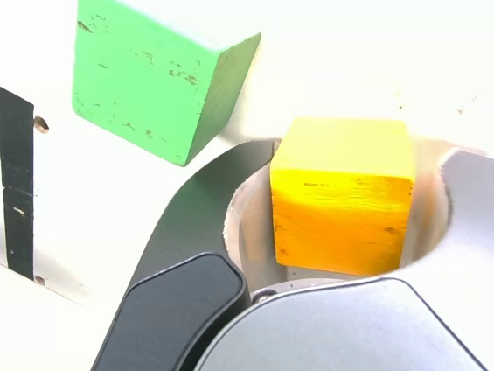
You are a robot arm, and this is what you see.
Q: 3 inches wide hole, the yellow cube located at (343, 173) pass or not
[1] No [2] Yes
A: [2]
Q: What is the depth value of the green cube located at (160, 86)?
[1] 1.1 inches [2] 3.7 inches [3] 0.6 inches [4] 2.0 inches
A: [2]
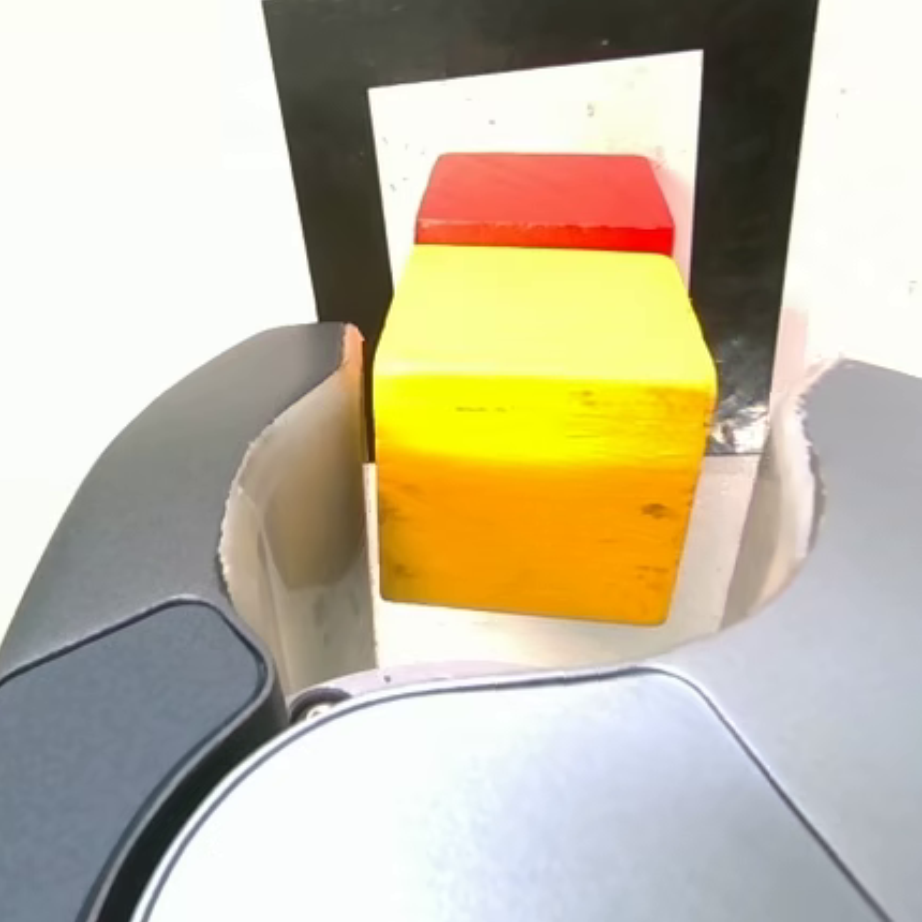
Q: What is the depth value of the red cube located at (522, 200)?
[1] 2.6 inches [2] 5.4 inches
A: [2]
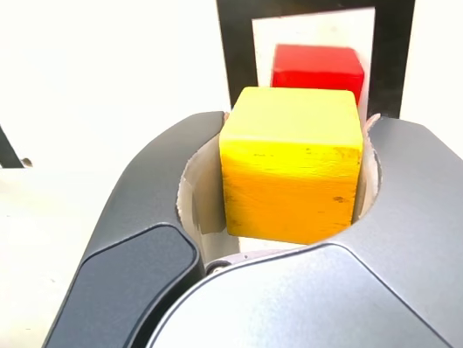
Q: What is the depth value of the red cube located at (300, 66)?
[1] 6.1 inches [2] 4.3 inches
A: [1]
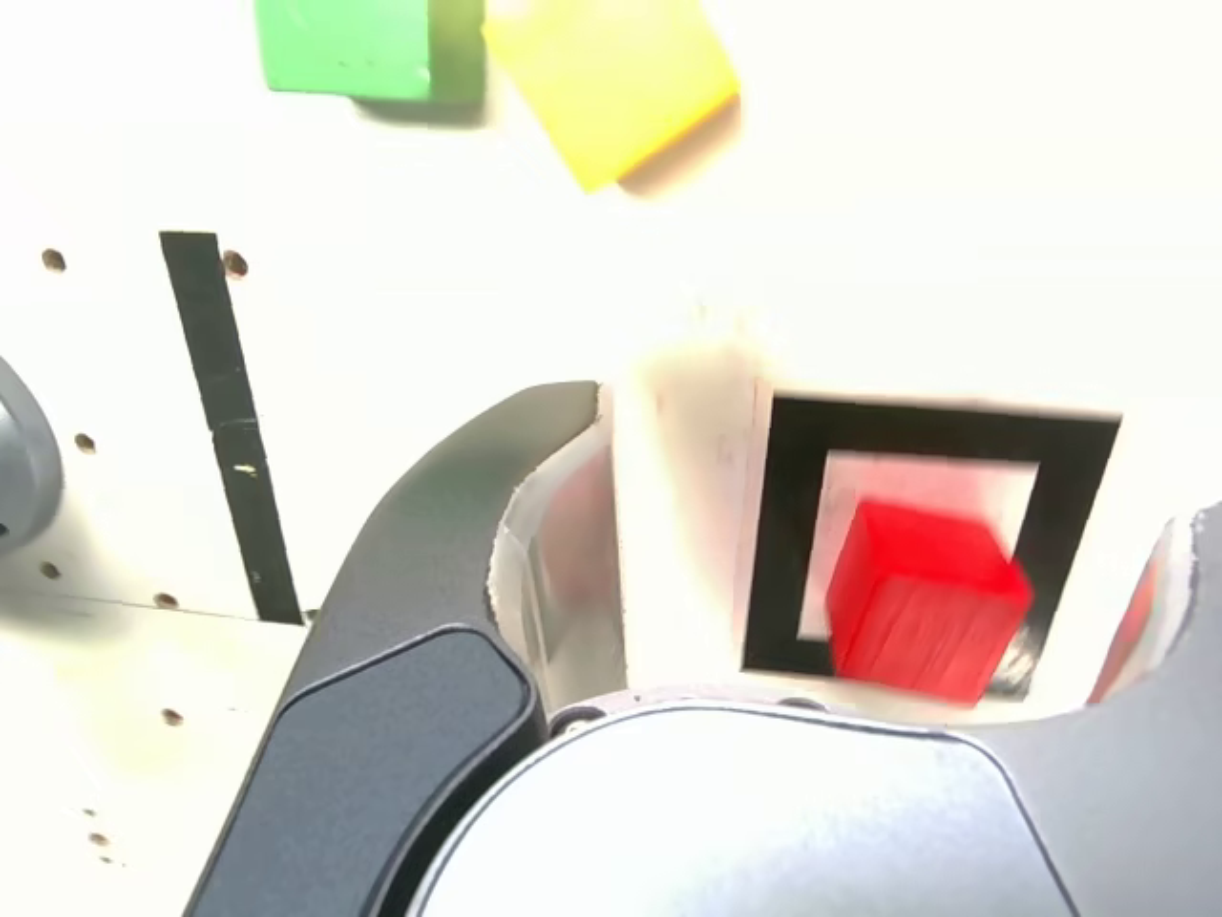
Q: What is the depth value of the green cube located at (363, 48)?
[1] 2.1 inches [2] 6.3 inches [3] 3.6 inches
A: [2]
